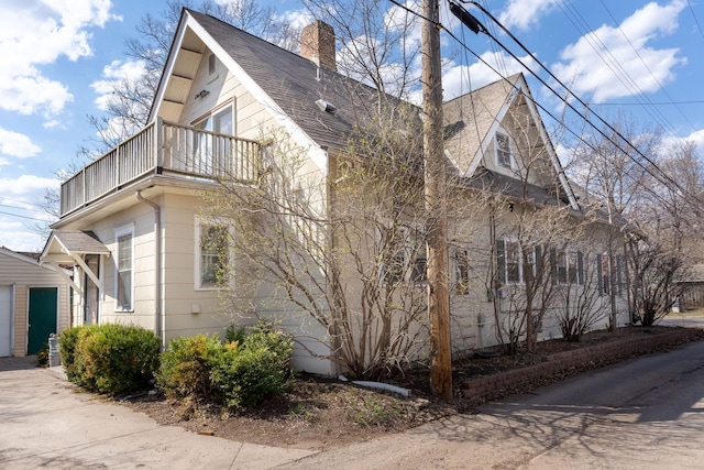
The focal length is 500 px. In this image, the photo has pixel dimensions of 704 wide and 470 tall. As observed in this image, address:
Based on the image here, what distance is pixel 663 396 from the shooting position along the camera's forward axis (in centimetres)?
819

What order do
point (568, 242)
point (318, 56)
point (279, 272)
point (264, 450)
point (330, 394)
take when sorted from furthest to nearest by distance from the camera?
point (318, 56) → point (568, 242) → point (279, 272) → point (330, 394) → point (264, 450)

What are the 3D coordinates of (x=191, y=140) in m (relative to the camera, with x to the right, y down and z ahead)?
(-3.11, -1.84, 9.65)

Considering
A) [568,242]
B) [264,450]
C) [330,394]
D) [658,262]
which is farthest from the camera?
[658,262]

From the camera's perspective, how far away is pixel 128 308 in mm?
10109

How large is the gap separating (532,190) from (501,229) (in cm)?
314

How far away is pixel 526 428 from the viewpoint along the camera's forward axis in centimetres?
643

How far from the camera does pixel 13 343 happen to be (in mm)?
15734

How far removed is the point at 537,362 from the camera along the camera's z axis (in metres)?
9.80

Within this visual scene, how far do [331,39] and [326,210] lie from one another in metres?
8.30

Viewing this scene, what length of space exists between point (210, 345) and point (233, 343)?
1.07 feet

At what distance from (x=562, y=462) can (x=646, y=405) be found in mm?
3348

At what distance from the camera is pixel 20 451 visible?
5676 millimetres

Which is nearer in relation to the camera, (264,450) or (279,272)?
(264,450)

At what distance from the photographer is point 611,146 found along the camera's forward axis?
17.5 meters

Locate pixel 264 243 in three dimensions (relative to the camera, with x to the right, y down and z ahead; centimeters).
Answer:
(-133, 13, 755)

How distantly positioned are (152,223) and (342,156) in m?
4.08

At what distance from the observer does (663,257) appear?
55.0 ft

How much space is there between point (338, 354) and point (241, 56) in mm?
6912

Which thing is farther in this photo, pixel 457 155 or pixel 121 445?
pixel 457 155

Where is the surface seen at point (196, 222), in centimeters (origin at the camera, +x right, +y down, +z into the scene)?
(-292, -23, 932)

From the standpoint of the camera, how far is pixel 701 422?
21.7 feet

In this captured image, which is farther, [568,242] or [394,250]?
[568,242]
